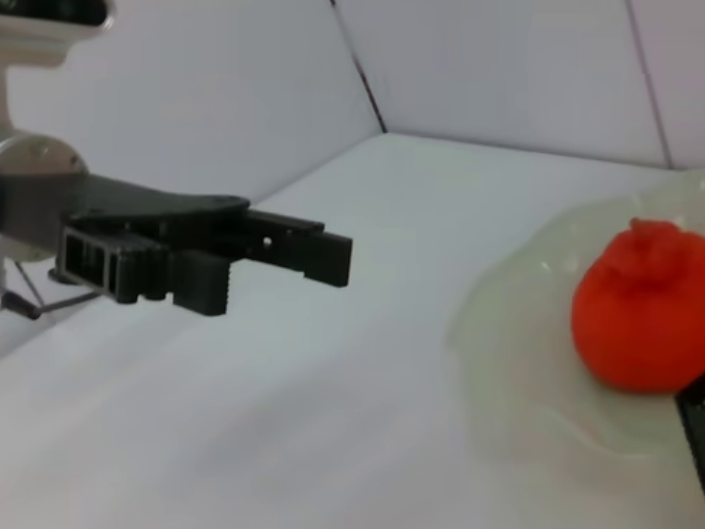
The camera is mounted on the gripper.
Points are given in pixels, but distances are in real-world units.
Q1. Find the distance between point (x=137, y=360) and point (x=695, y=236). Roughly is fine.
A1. 45 cm

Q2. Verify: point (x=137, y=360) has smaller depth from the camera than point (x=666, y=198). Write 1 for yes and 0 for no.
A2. 0

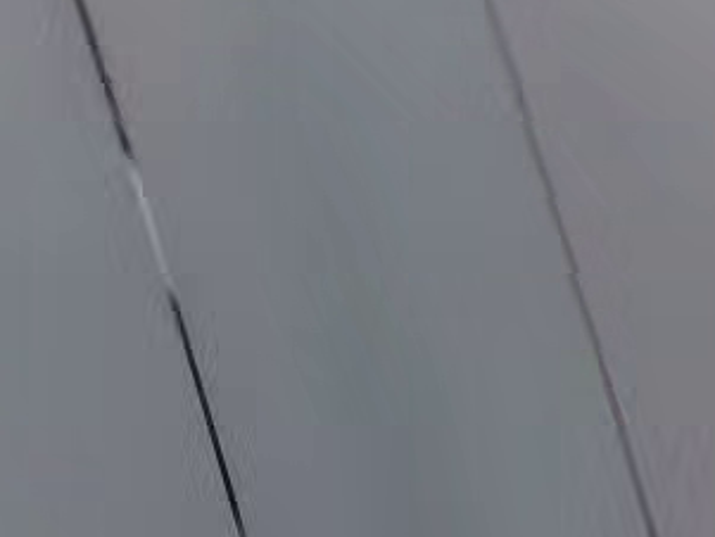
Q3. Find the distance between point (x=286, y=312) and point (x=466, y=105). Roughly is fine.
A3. 23 cm

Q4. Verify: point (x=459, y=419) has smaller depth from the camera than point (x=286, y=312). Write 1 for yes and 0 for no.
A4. 1

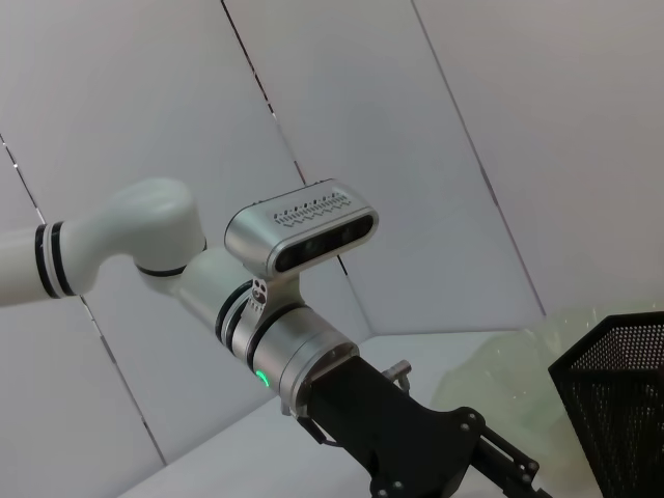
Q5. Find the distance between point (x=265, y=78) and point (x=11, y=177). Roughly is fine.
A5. 42 cm

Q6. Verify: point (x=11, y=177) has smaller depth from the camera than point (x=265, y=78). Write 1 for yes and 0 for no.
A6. 1

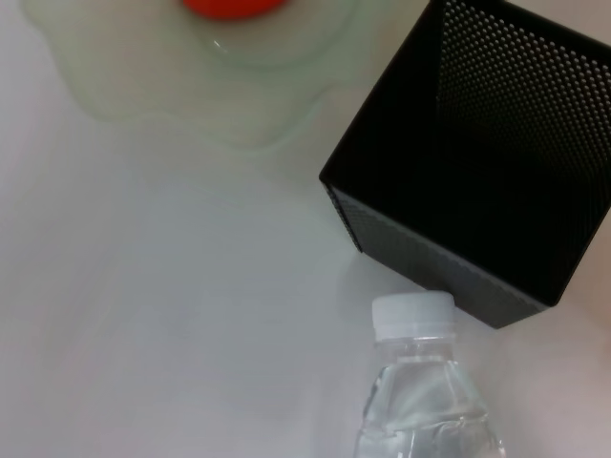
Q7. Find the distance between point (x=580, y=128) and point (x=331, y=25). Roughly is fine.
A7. 15 cm

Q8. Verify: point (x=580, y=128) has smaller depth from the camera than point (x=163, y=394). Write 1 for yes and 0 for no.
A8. 1

